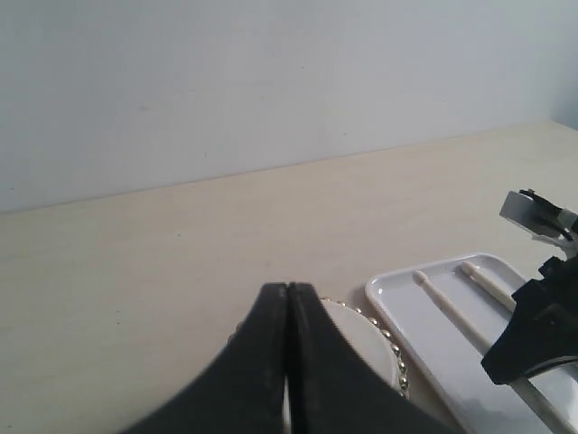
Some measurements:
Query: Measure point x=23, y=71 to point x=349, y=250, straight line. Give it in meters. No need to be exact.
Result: ~0.44 m
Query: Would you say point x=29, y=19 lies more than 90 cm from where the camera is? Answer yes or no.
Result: no
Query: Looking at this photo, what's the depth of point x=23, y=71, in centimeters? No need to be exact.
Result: ~51 cm
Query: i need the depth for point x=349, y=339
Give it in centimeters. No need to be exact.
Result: ~31 cm
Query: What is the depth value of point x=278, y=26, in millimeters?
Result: ~608 mm
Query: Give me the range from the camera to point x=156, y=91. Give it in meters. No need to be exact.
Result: ~0.59 m
